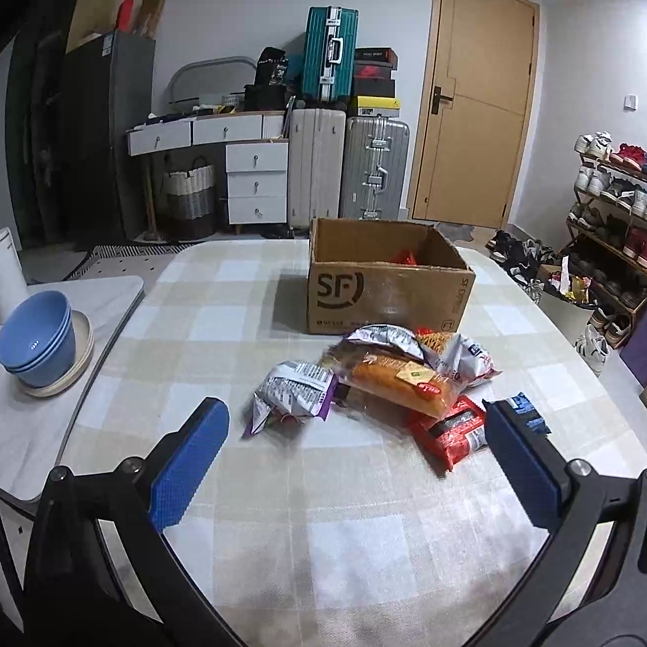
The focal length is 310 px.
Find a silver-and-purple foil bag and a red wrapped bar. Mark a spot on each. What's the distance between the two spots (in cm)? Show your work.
Silver-and-purple foil bag: at (292, 393), depth ≈ 31.0 cm
Red wrapped bar: at (452, 431), depth ≈ 30.4 cm
Difference in the image plane ≈ 17.5 cm
Depth difference = 31.0 - 30.4 = 0.6 cm
Distance = √(difference in the image plane² + depth difference²) = √(17.5² + 0.6²) = 17.5 cm
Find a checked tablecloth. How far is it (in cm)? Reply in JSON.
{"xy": [264, 309], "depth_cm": 49.0}
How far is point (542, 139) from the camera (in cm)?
255.7
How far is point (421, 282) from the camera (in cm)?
41.2
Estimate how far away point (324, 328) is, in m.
0.446
